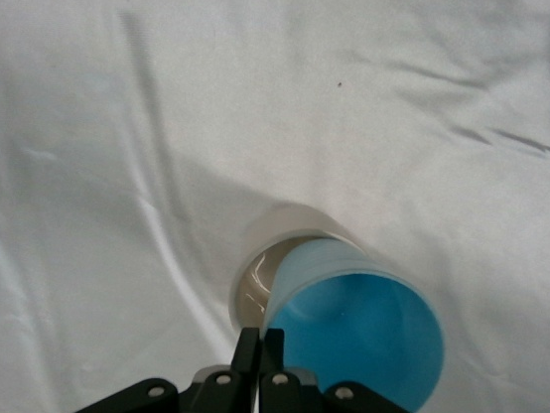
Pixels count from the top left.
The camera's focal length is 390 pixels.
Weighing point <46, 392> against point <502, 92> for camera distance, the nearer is point <502, 92>.
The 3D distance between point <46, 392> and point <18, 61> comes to 27.2 cm.
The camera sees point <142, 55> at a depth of 27.7 cm.
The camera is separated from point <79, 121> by 28.5 cm.
